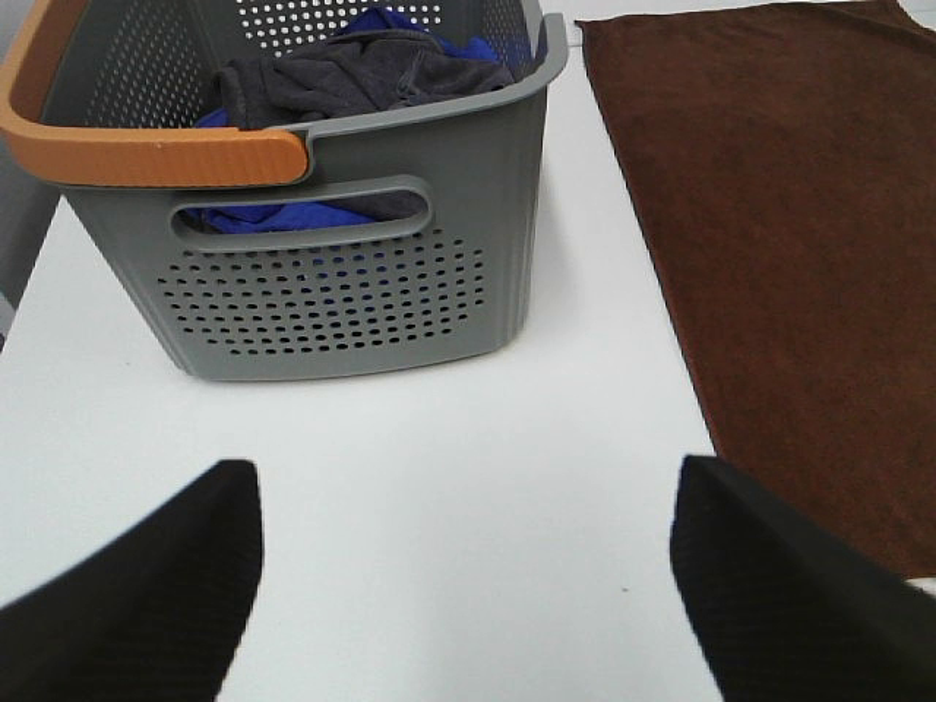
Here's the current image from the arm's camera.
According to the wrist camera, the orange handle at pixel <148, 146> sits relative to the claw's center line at 3.2 cm up.
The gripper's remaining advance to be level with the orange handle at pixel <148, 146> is 20.9 cm.
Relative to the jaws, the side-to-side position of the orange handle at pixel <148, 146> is 12.9 cm left.
